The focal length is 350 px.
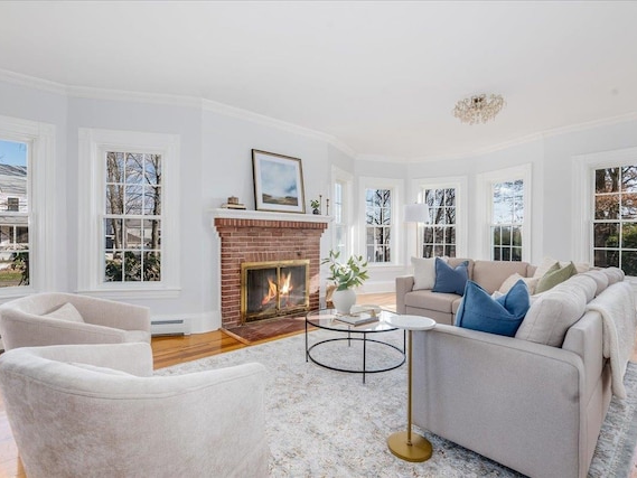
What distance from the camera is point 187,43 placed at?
9.18 ft

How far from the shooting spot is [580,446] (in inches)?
57.1

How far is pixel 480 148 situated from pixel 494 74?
2907 mm

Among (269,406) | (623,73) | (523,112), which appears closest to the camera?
(269,406)

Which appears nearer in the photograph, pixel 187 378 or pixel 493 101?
pixel 187 378

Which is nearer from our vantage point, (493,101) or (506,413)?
(506,413)

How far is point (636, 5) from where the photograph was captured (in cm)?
233

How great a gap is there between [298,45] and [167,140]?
1911 mm

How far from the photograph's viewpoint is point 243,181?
4371 millimetres

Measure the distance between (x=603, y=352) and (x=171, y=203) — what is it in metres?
3.87

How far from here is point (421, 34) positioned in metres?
2.69

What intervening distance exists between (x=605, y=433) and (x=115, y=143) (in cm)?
470

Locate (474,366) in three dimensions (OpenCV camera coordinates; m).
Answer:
(0.76, 0.63, 1.75)

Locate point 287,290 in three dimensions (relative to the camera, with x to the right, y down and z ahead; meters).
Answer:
(-0.42, 0.69, 4.70)

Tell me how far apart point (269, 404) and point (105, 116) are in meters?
3.38

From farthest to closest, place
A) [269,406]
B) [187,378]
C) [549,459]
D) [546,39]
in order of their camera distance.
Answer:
[546,39] > [269,406] > [549,459] > [187,378]

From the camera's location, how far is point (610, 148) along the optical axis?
15.1 ft

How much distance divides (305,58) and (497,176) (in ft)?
13.9

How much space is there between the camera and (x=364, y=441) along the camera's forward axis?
1938 mm

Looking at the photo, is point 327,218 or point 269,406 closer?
point 269,406

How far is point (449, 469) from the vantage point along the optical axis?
1.72 meters

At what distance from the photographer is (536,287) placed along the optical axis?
3261 millimetres

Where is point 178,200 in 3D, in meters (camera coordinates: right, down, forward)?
(-1.58, -0.43, 3.92)
